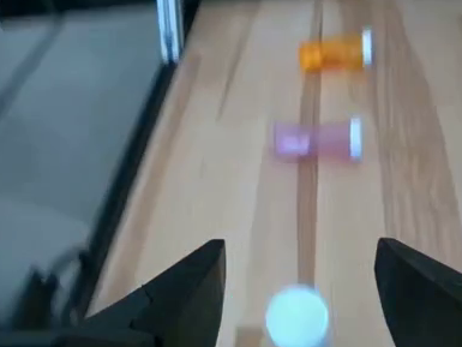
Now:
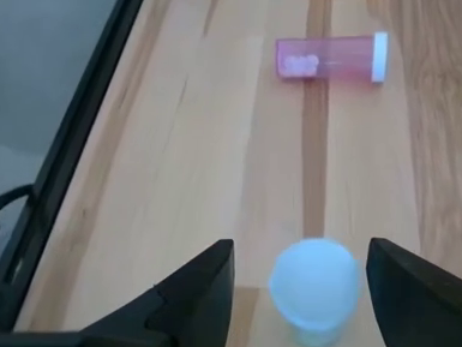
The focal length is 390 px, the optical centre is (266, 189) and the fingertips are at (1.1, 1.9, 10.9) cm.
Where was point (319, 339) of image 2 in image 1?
out of view
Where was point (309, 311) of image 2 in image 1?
[300, 342]
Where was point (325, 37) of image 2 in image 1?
[315, 121]
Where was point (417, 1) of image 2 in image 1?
[389, 88]
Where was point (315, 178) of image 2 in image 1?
[307, 240]
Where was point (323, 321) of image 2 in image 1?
out of view
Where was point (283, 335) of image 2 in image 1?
out of view
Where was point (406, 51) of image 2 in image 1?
[380, 129]
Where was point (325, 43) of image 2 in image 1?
[314, 128]
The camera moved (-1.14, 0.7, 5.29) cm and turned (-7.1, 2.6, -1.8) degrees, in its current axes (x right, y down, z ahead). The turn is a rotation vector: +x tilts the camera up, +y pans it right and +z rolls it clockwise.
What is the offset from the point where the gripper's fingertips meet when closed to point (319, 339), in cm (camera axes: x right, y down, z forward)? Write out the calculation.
Match in image 1: out of view, so can't triangulate
Depth by eye ≈ 14.7 cm
Right of the camera = (x − centre x) × depth ÷ focal length = (319 − 266) × 14.7 ÷ 390 = 2.0 cm
Down from the camera = (y − centre y) × depth ÷ focal length = (339 − 189) × 14.7 ÷ 390 = 5.7 cm
From the fingertips = (right, down, depth) − fingertips = (2.0, 5.7, 14.7) − (1.1, 1.9, 10.9) = (0.9, 3.8, 3.8) cm
Between the fingers? no
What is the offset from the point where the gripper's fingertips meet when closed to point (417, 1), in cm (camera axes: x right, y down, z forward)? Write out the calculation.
Match in image 1: (389, 88)
Lens distortion: small
With the camera's turn undone = (389, 88) rotated by (7.1, -2.6, 1.8) degrees = (378, 40)
Disparity in x = 378 − 417 = -39 px
Pixels from centre = 378 − 266 = 112 px
Depth = (focal length × move right − pixels from centre × move ahead) ÷ disparity = (390 × (-1.14) − 112 × 5.29) ÷ (-39) = (-444.6 − 592.48) ÷ (-39) = -1037.08 ÷ (-39) = 26.6 cm
Right of the camera = (x − centre x) × depth ÷ focal length = (417 − 266) × 26.6 ÷ 390 = 10.3 cm
Down from the camera = (y − centre y) × depth ÷ focal length = (1 − 189) × 26.6 ÷ 390 = -12.8 cm
From the fingertips = (right, down, depth) − fingertips = (10.3, -12.8, 26.6) − (1.1, 1.9, 10.9) = (9.2, -14.7, 15.7) cm
Between the fingers? no
